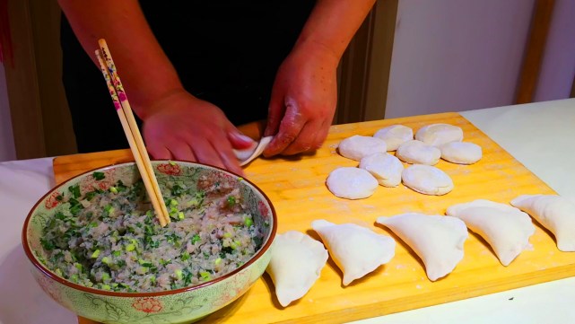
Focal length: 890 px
Operator: What is the maximum extent of the round dough disc near 352,183? In cm, please.
Robot: 6.1 centimetres.
Operator: How long is the green bowl rim near 145,294 in reality? In cm, please.
Robot: 22.5 centimetres.
Operator: Not the length, the width: how wide is the raw dumpling dough near 431,240? In cm, please.
Robot: 5.1 centimetres.
Operator: camera to the wooden chopsticks near 132,131 distance pls
In cm, please.
Robot: 88.9 centimetres.
Operator: Tell me the distance between the wooden chopsticks near 132,131 and the green bowl rim near 145,294. In cm, please.
Robot: 19.3 centimetres.
Operator: What's the straight distance from the raw dumpling dough near 431,240 over to the round dough disc near 352,183? In cm, please.
Robot: 15.2 centimetres.
